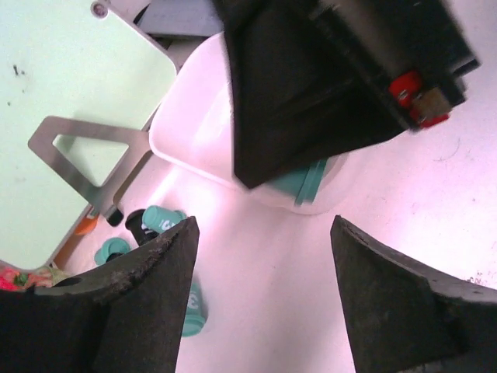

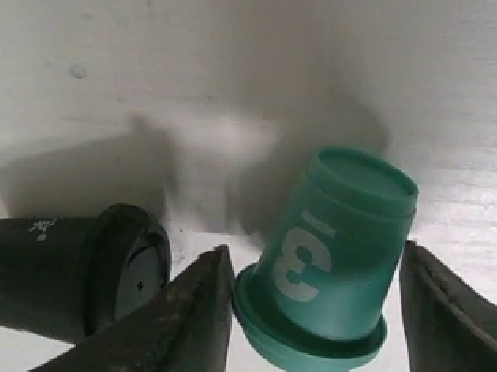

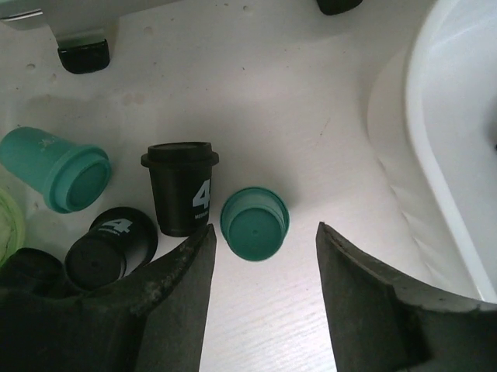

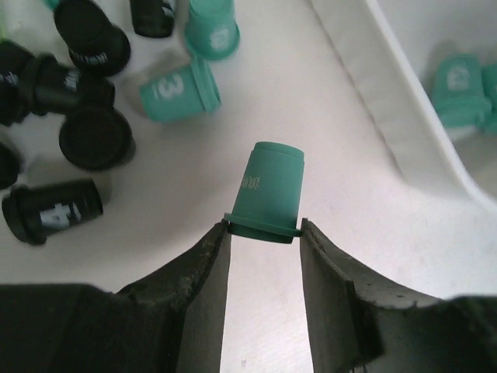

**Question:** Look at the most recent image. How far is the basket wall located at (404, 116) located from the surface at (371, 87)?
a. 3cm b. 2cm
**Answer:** a

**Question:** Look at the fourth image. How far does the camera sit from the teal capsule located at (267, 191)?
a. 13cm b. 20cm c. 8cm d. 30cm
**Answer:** a

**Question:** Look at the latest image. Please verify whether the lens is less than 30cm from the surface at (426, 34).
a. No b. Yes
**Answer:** b

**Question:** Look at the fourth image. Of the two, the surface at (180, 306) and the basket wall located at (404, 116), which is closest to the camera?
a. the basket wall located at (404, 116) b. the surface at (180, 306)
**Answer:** b

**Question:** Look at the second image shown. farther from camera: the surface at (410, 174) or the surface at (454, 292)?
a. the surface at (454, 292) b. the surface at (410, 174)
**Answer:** b

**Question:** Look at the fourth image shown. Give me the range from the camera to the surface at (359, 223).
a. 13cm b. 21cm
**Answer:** b

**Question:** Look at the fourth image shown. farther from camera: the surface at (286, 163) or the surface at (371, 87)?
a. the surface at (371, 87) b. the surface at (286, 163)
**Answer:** a

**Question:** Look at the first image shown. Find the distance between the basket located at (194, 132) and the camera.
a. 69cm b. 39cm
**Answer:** b

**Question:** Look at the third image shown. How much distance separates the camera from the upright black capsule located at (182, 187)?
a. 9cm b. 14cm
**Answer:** b

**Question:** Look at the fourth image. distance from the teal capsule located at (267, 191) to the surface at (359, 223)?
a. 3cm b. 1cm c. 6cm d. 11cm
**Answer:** d

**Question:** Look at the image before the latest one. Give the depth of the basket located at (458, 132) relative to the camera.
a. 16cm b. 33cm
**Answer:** a

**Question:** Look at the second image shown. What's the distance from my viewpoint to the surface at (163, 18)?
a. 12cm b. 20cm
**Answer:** a

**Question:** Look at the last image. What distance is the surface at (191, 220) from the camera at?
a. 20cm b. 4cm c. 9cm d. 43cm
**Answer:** a

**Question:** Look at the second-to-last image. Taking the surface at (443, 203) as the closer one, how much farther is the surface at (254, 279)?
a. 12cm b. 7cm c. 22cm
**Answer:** b

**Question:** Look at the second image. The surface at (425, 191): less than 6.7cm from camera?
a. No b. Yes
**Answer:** a

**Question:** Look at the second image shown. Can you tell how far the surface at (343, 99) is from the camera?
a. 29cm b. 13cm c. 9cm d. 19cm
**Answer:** b

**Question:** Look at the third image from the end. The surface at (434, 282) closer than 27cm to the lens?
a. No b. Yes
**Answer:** b

